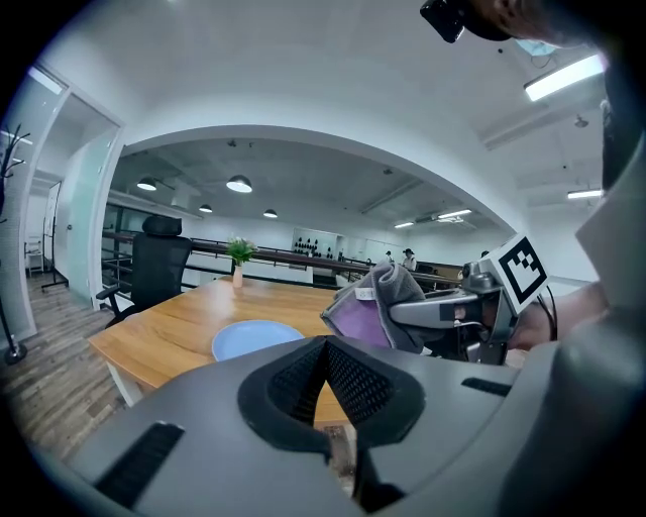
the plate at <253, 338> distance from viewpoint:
0.40 metres.
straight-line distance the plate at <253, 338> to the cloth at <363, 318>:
0.36 metres.
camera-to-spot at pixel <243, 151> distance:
2.85 metres.
